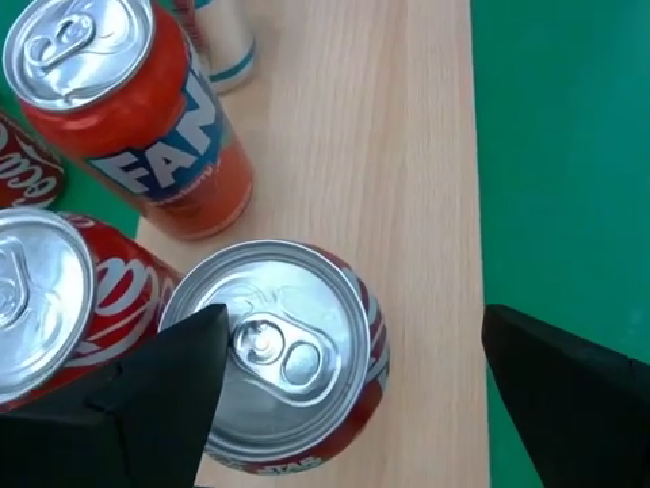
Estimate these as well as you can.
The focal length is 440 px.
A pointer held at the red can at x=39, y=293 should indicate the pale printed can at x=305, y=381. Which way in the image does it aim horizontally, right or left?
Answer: right
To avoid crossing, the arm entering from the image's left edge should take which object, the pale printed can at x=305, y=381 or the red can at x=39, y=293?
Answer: the red can
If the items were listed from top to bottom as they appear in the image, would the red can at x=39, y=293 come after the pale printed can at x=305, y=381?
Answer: no
